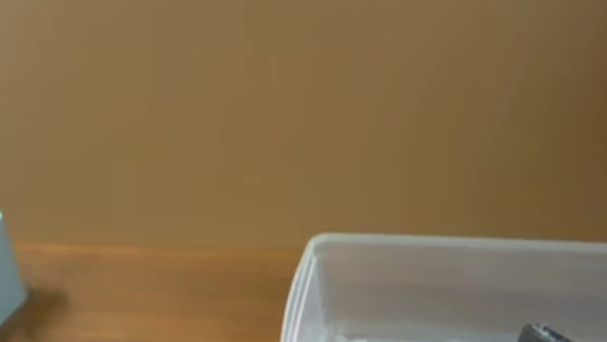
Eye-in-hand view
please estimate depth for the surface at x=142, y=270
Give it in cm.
64.6 cm
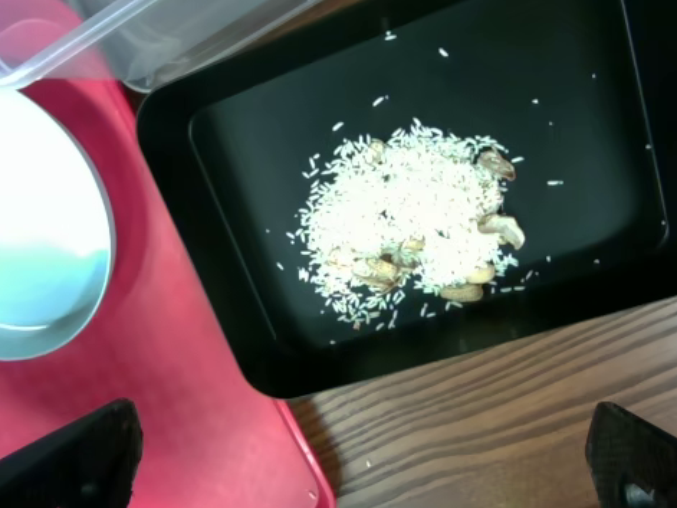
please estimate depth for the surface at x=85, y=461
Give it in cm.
7.9 cm
